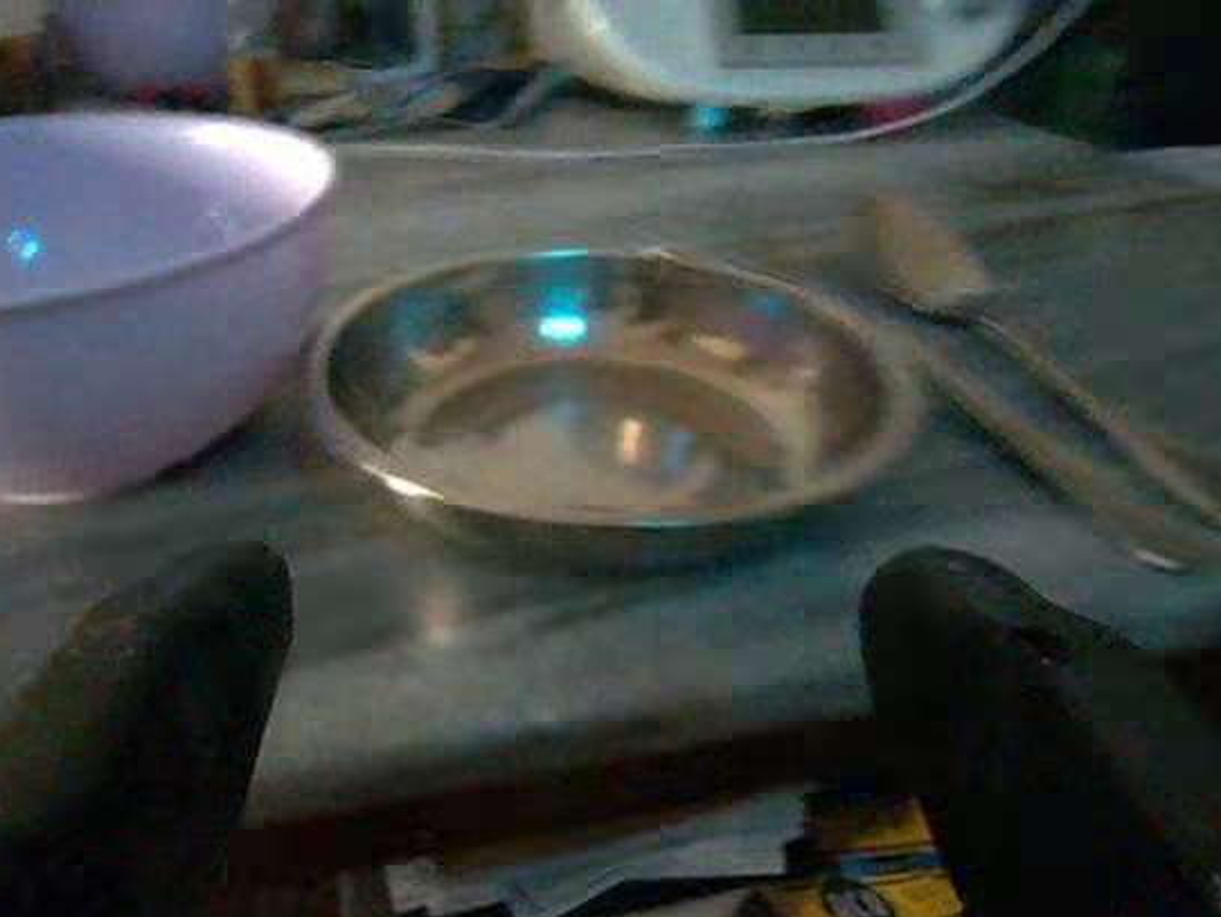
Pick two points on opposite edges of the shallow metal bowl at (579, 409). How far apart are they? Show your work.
True span ≈ 13.4 cm
Opposite edges: (316, 402), (917, 418)
Apparent span = √((917 − 316)² + (418 − 402)²) = 601 px
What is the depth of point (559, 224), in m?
0.392
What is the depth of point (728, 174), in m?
0.451
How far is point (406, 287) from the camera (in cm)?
25.1
